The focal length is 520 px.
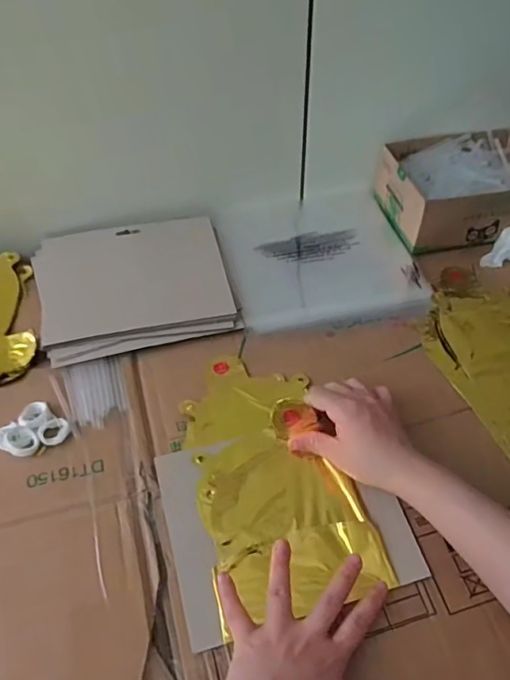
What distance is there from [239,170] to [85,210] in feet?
0.668

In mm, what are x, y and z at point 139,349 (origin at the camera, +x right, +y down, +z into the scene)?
(-114, 14, 549)

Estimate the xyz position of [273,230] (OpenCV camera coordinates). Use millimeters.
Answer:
(30, -145, 748)

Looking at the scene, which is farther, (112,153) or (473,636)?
(112,153)

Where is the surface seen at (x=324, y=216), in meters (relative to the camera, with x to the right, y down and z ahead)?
(0.097, -0.159, 0.719)

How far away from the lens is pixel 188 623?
0.377m

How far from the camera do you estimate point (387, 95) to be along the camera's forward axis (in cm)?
64.9

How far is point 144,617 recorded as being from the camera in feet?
1.244

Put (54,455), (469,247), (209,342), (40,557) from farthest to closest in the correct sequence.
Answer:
1. (469,247)
2. (209,342)
3. (54,455)
4. (40,557)

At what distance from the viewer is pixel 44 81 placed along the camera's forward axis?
648 millimetres

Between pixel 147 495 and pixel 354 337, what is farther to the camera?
pixel 354 337

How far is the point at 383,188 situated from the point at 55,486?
1.662ft

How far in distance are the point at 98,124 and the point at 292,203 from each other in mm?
252

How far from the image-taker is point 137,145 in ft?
2.305

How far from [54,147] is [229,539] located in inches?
20.23

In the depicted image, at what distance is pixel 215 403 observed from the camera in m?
0.495

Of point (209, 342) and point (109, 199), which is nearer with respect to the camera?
point (209, 342)

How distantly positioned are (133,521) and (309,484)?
151mm

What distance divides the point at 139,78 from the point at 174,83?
4.0 cm

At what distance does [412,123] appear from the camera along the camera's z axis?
67.1 cm

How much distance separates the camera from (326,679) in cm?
33.0

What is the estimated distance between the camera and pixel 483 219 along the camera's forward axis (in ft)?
2.039

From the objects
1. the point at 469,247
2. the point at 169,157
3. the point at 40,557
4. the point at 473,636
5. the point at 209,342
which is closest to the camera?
the point at 473,636
